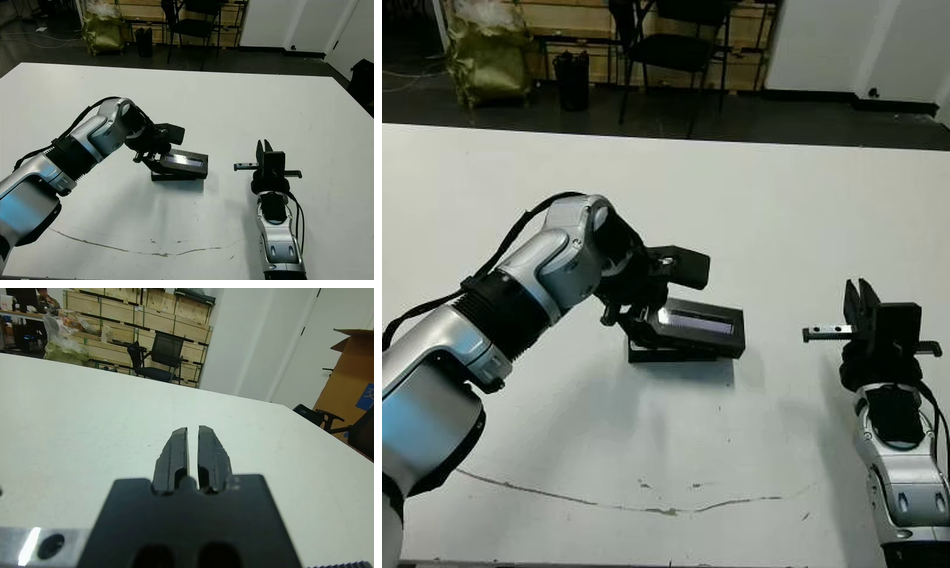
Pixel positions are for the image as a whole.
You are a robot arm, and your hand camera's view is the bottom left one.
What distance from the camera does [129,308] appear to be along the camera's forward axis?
7.042 feet

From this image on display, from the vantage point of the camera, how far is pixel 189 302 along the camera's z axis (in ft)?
6.991

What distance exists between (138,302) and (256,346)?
1576 millimetres

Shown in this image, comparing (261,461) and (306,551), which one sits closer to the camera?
(306,551)

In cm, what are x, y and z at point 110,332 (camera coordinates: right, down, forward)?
(-107.4, -135.8, 223.8)

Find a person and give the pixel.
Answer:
(43, 293)

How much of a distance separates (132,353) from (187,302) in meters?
0.951

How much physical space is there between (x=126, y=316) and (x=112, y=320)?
0.194 m

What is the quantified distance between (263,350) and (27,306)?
3435 millimetres

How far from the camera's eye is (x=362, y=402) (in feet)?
4.021

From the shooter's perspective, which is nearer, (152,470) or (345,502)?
(152,470)

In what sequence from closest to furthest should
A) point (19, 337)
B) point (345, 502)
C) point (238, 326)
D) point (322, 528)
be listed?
point (322, 528), point (345, 502), point (238, 326), point (19, 337)

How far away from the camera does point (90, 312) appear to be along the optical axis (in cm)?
219.1

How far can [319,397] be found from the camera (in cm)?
160.1

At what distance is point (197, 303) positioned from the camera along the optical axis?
84.21 inches

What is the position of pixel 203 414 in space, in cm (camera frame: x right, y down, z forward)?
(2.2, -5.5, 39.7)

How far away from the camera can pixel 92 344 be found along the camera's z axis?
2.075 m

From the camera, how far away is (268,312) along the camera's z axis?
2.056 metres
